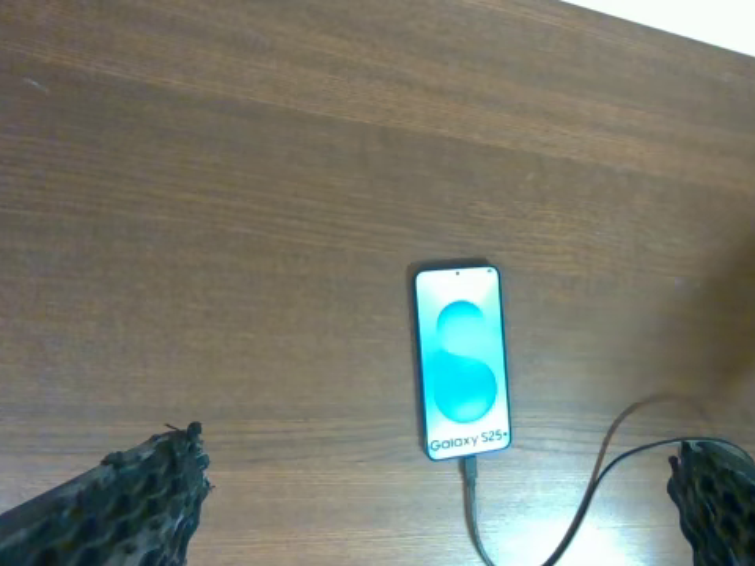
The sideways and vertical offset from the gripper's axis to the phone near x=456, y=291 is 0.6 cm to the right and 12.1 cm down.
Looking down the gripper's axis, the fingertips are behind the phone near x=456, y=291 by 31.1 cm.
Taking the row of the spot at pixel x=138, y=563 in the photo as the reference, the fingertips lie above it.
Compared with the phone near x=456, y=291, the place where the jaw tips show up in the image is lower.
